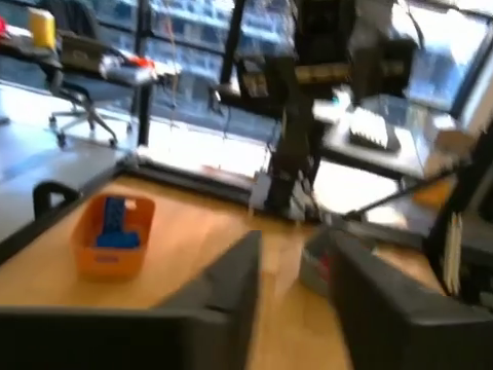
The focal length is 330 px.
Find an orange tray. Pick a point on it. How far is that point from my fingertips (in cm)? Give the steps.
Where the fingertips would meet: pixel (295, 246), depth ≈ 11.0 cm
Orange tray: pixel (103, 262), depth ≈ 46.0 cm
Forward = object depth - fingertip depth = 46.0 - 11.0 = 35.0 cm
Right of the fingertips ≈ -23.6 cm
Down from the fingertips ≈ 8.4 cm
Straight-line distance = sqrt(forward^2 + right^2 + down^2) = sqrt(35.0^2 + (-23.6)^2 + 8.4^2) = 43.0 cm
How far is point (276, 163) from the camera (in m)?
0.702
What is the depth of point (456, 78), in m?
3.261
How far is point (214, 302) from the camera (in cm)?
6.1
